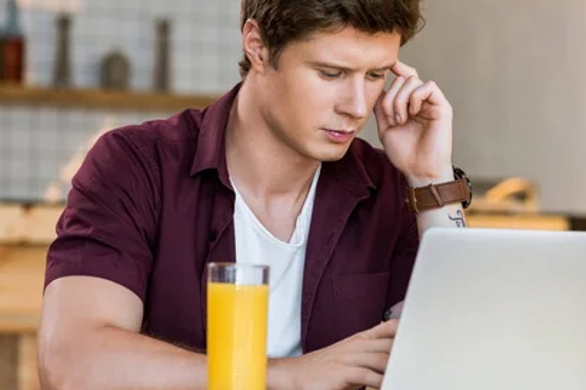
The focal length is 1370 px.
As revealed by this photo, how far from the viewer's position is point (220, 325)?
1243 mm

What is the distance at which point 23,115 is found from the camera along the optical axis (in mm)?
5010

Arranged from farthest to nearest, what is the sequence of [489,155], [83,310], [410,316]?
[489,155] > [83,310] > [410,316]

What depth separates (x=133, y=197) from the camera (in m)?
1.70

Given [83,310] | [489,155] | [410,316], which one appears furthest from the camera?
[489,155]

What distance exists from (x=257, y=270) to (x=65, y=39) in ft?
12.4

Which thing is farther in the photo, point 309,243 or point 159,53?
point 159,53

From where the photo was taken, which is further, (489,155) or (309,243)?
(489,155)

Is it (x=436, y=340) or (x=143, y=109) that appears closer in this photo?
(x=436, y=340)

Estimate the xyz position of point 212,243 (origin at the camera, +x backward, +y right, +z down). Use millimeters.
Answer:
(-1736, -102, 61)

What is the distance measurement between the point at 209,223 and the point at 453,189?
32 cm

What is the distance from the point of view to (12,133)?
5.00m

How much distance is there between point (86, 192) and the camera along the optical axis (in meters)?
1.67

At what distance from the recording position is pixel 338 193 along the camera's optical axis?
6.04ft

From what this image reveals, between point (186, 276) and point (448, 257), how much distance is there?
565 mm

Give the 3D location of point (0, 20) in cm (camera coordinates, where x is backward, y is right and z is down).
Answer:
(-496, -105, -63)

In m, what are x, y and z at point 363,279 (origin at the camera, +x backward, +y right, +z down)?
(-1.81, 0.09, 0.11)

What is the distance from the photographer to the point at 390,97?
1813 millimetres

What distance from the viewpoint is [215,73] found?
5.27 metres

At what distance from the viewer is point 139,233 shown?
66.4 inches

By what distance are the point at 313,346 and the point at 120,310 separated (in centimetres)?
30

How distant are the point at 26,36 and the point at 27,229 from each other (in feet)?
6.60

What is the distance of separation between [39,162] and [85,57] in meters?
0.42
